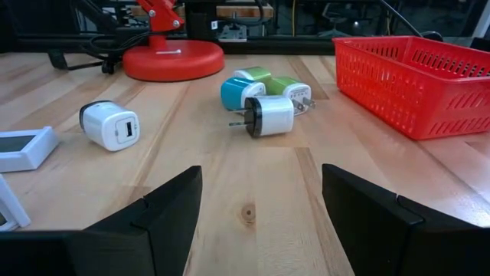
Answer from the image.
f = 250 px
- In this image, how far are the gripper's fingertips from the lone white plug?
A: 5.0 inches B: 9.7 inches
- A
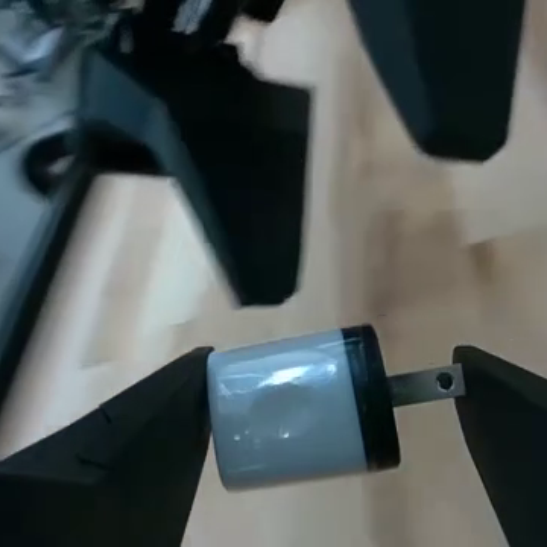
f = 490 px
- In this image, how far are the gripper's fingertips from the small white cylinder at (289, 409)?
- 0.9 inches
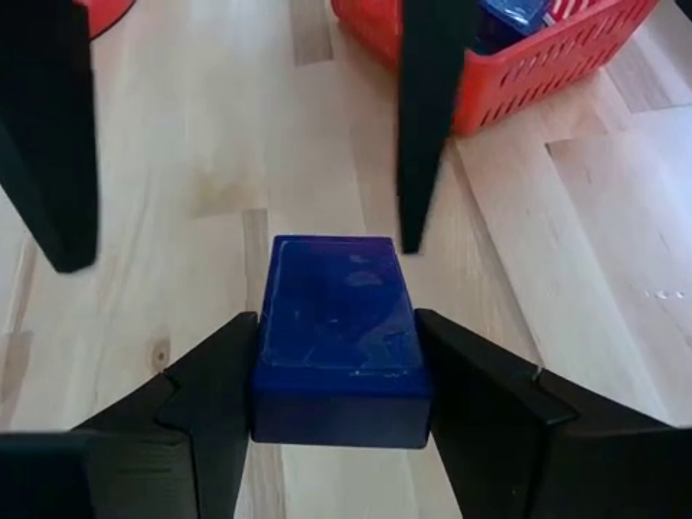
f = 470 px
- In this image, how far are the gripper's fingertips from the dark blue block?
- 0.5 inches
